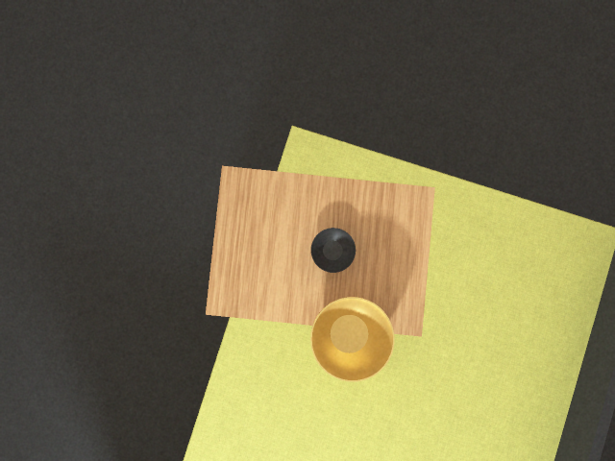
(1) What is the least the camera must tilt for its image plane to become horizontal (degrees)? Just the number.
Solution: 3
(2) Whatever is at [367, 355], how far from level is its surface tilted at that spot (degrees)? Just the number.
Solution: 46
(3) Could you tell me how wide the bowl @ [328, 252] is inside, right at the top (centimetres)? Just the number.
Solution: 8.6
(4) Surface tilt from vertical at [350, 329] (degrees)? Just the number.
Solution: 90
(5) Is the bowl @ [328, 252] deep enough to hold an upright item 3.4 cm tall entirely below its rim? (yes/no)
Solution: No
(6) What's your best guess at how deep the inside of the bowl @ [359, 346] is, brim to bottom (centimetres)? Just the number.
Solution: 7.5
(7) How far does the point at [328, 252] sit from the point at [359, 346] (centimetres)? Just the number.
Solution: 19.7
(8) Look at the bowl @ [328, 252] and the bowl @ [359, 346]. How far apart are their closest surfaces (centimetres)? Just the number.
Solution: 5.5
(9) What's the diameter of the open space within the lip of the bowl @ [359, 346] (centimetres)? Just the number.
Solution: 15.0
